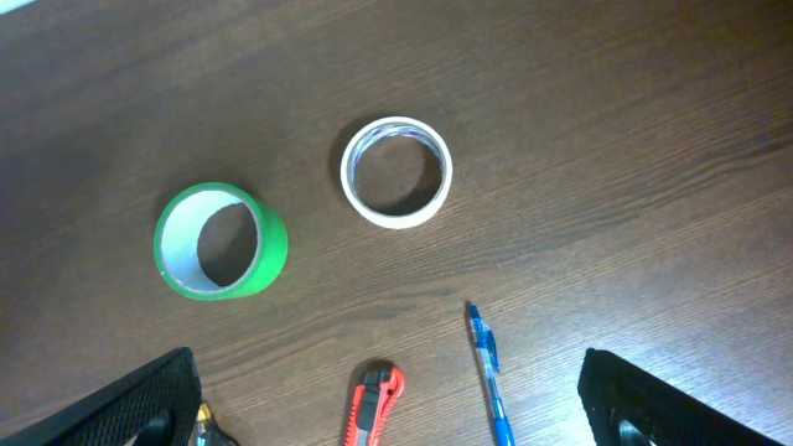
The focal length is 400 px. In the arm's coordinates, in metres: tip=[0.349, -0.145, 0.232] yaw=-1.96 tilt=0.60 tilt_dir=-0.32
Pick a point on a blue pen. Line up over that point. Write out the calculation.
Blue pen: pixel (483, 333)
Spot straight below the gripper: (408, 312)
Offset right in the image ≈ 0.060 m
Offset up in the image ≈ -0.015 m
Image right, in the arm's axes = (cos(yaw), sin(yaw)) = (cos(-1.96), sin(-1.96)) = (-0.379, -0.925)
Image up, in the arm's axes = (-sin(yaw), cos(yaw)) = (0.925, -0.379)
Move = offset right * image right + offset up * image up = 0.060 * (-0.379, -0.925) + (-0.015) * (0.925, -0.379) = (-0.037, -0.050) m
Goal = tip + move = (0.349, -0.145) + (-0.037, -0.050) = (0.312, -0.195) m
Length of the move = sqrt((-0.037)^2 + (-0.050)^2) = 0.062 m
Lined up before the move (within 0.02 m)? 0.062 >= 0.02, so no
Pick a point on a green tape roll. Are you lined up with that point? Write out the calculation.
Green tape roll: pixel (207, 197)
Spot straight below the gripper: (408, 312)
Offset right in the image ≈ -0.161 m
Offset up in the image ≈ 0.092 m
Image right, in the arm's axes = (cos(yaw), sin(yaw)) = (cos(-1.96), sin(-1.96)) = (-0.379, -0.925)
Image up, in the arm's axes = (-sin(yaw), cos(yaw)) = (0.925, -0.379)
Move = offset right * image right + offset up * image up = -0.161 * (-0.379, -0.925) + 0.092 * (0.925, -0.379) = (0.146, 0.114) m
Goal = tip + move = (0.349, -0.145) + (0.146, 0.114) = (0.495, -0.031) m
Length of the move = sqrt(0.146^2 + 0.114^2) = 0.185 m
Lined up (within 0.02 m)? 0.185 >= 0.02, so no
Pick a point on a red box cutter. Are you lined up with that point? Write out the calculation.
Red box cutter: pixel (381, 384)
Spot straight below the gripper: (408, 312)
Offset right in the image ≈ -0.022 m
Offset up in the image ≈ -0.055 m
Image right, in the arm's axes = (cos(yaw), sin(yaw)) = (cos(-1.96), sin(-1.96)) = (-0.379, -0.925)
Image up, in the arm's axes = (-sin(yaw), cos(yaw)) = (0.925, -0.379)
Move = offset right * image right + offset up * image up = -0.022 * (-0.379, -0.925) + (-0.055) * (0.925, -0.379) = (-0.043, 0.041) m
Goal = tip + move = (0.349, -0.145) + (-0.043, 0.041) = (0.306, -0.104) m
Length of the move = sqrt((-0.043)^2 + 0.041^2) = 0.059 m
Lined up (within 0.02 m)? 0.059 >= 0.02, so no
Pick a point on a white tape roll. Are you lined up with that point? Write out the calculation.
White tape roll: pixel (394, 125)
Spot straight below the gripper: (408, 312)
Offset right in the image ≈ -0.010 m
Offset up in the image ≈ 0.155 m
Image right, in the arm's axes = (cos(yaw), sin(yaw)) = (cos(-1.96), sin(-1.96)) = (-0.379, -0.925)
Image up, in the arm's axes = (-sin(yaw), cos(yaw)) = (0.925, -0.379)
Move = offset right * image right + offset up * image up = -0.010 * (-0.379, -0.925) + 0.155 * (0.925, -0.379) = (0.147, -0.049) m
Goal = tip + move = (0.349, -0.145) + (0.147, -0.049) = (0.496, -0.194) m
Length of the move = sqrt(0.147^2 + (-0.049)^2) = 0.155 m
Lined up (within 0.02 m)? 0.155 >= 0.02, so no
